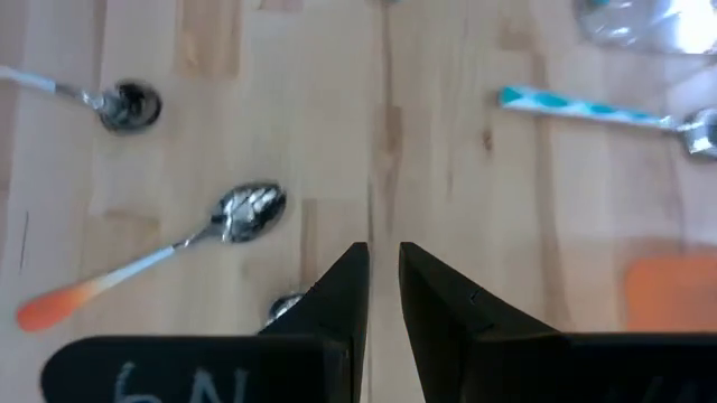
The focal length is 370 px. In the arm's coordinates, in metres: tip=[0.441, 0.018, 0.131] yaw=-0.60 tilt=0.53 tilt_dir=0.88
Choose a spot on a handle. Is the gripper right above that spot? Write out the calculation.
Handle: pixel (523, 99)
Where the gripper would land: (362, 260)
Offset right in the picture ≈ 0.110 m
Offset up in the picture ≈ 0.108 m
Picture right, in the arm's axes = (cos(yaw), sin(yaw)) = (cos(-0.60), sin(-0.60)) = (0.825, -0.565)
Picture up, in the arm's axes = (-sin(yaw), cos(yaw)) = (0.565, 0.825)
Move = offset right × picture right + offset up × picture up = 0.110 × (0.825, -0.565) + 0.108 × (0.565, 0.825) = (0.152, 0.027) m
Goal = tip + move = (0.441, 0.018) + (0.152, 0.027) = (0.593, 0.045) m
Length of the move = √(0.152² + 0.027²) = 0.154 m
Lined up (within 0.02 m)? 0.154 ≥ 0.02, so no
